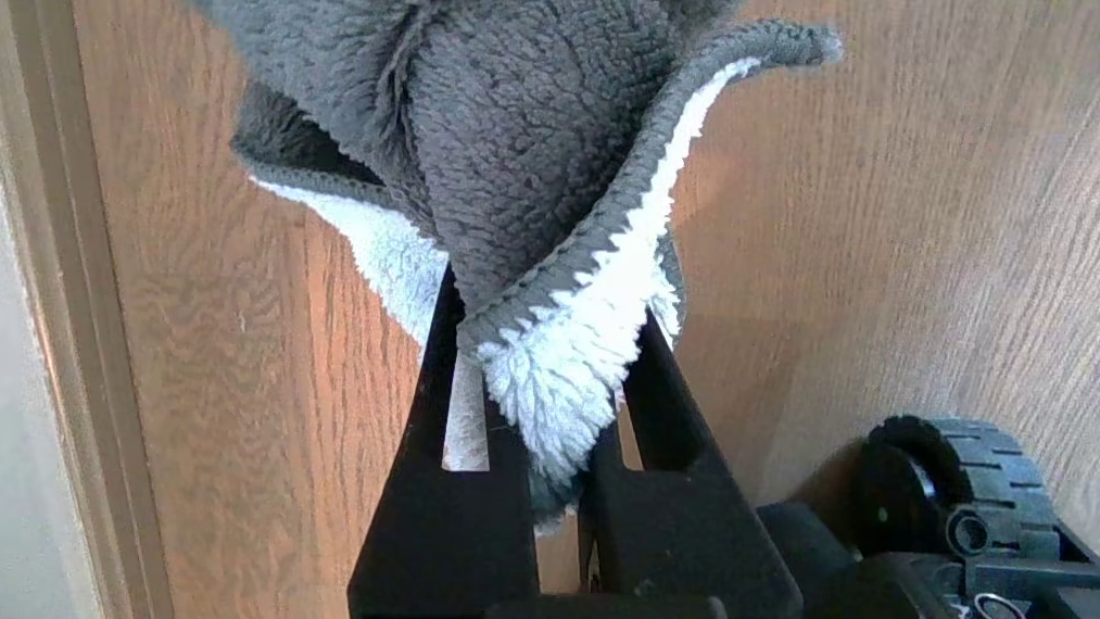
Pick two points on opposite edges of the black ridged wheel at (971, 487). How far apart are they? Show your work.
Real span ≈ 12.9 cm
Endpoints: (855, 484), (1045, 489)
Apparent span = √((1045 − 855)² + (489 − 484)²) = 190 px
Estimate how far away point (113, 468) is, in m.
0.518
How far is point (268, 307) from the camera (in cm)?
50.9
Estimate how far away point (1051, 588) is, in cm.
35.9
